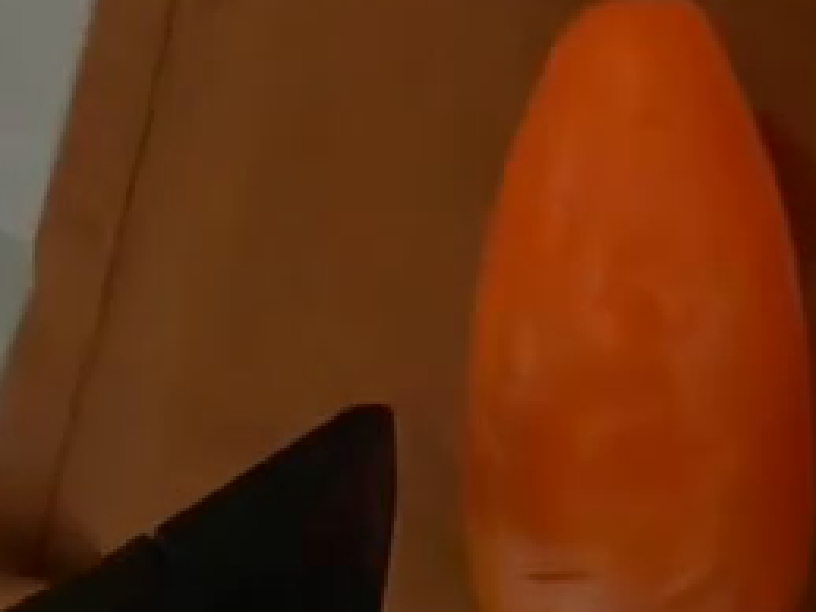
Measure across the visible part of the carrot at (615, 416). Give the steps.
Actual size ~ 3.5 cm
Endpoints: (467, 416), (814, 416)
Apparent size = 814 - 467 = 347 px
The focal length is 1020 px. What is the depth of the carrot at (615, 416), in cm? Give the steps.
Distance = focal length * actual size / apparent size = 1020 * 3.5 / 347 = 10.3 cm
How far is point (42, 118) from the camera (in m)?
0.161
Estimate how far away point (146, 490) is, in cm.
15.9
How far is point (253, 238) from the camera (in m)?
0.147
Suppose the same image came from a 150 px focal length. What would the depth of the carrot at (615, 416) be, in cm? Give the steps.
Distance = focal length * actual size / apparent size = 150 * 3.5 / 347 = 1.5 cm
